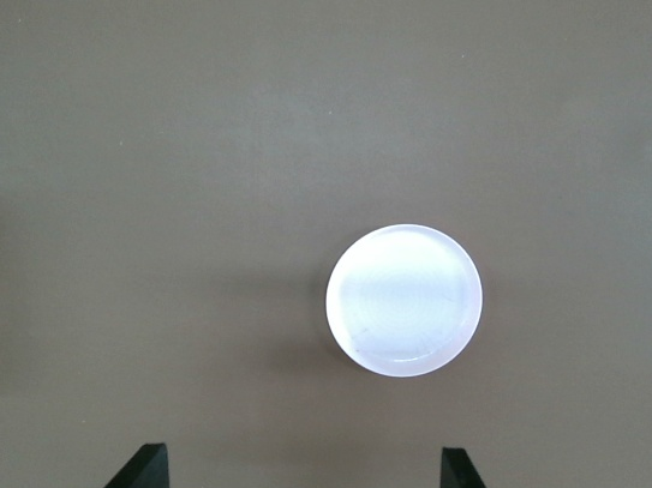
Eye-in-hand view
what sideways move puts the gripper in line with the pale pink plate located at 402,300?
9.1 cm to the right.
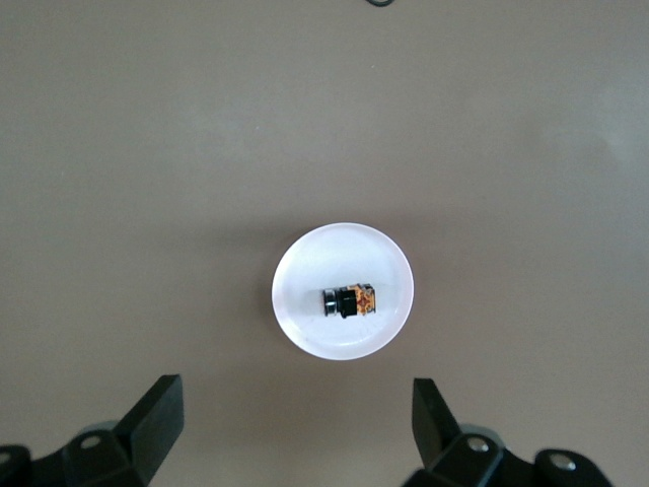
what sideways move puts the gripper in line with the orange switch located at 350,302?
4.3 cm to the right.
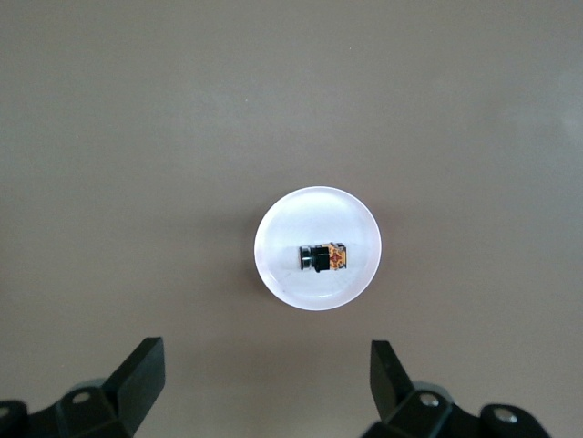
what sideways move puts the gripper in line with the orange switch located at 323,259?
5.6 cm to the right.
